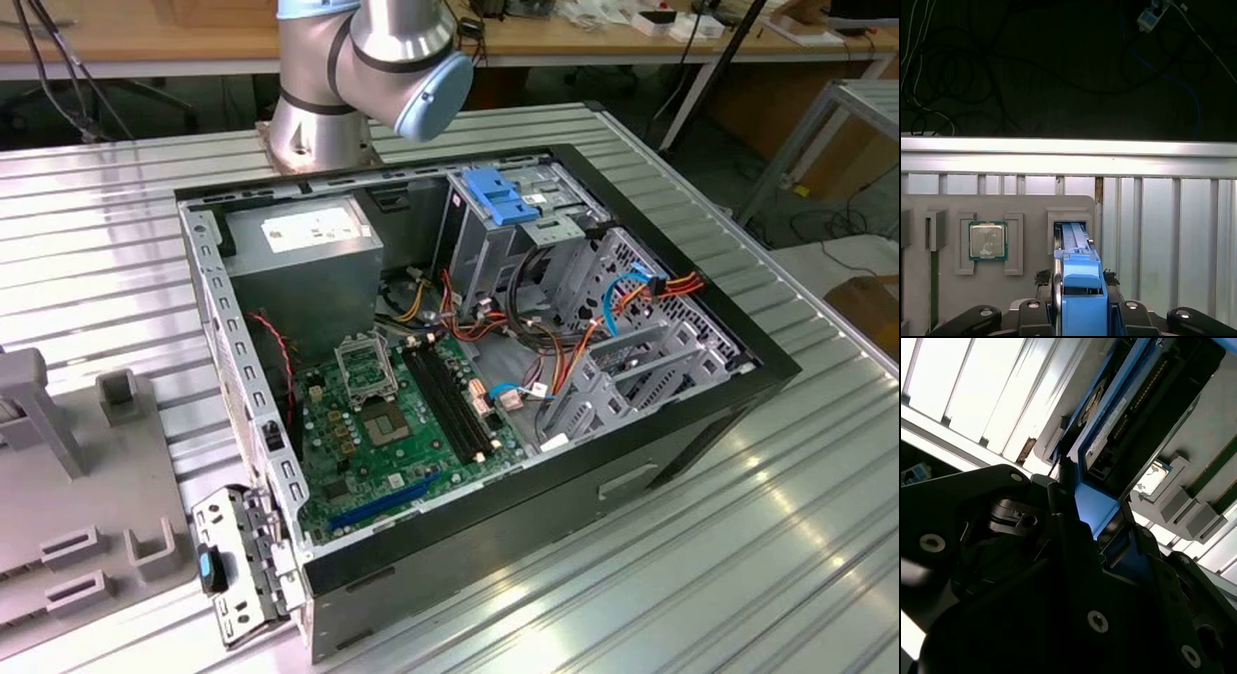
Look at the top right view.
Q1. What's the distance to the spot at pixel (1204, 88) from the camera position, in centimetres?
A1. 115.6 centimetres

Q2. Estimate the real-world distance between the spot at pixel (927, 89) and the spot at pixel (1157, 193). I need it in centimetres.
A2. 109.4 centimetres

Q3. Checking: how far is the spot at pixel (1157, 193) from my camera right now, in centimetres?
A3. 29.0 centimetres

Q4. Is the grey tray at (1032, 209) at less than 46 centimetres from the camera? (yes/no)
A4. yes

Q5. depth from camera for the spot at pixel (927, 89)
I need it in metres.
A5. 1.087 metres

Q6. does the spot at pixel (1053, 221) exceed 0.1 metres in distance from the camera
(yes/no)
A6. yes

